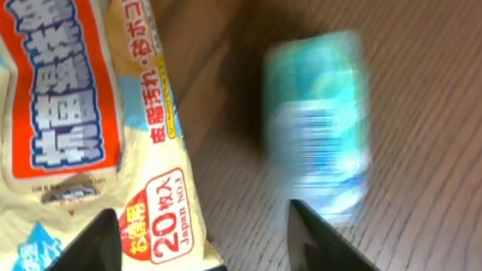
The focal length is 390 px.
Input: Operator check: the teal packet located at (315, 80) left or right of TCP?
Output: Right.
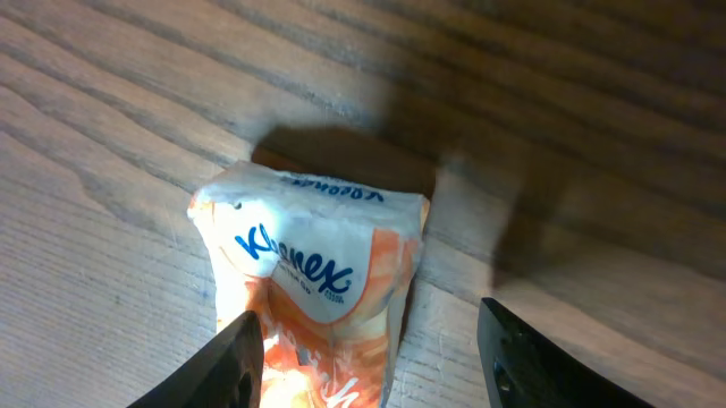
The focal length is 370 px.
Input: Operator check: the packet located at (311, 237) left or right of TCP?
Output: Left.
